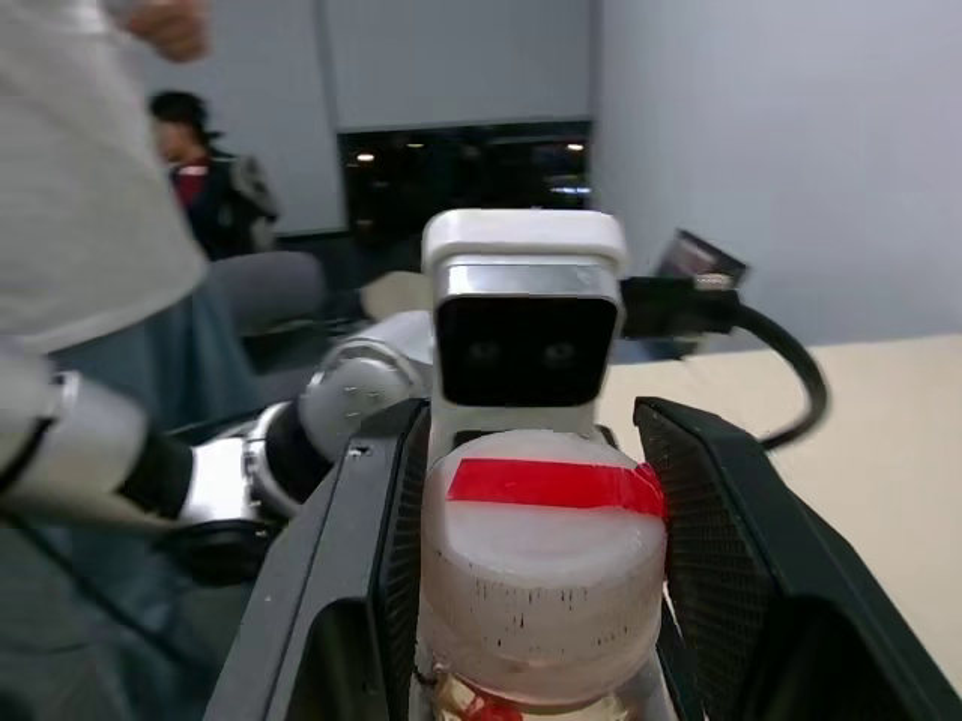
Query: how big is the red strip at (516, 481) lengthwise
[centimeters]
Result: About 3.1 centimetres
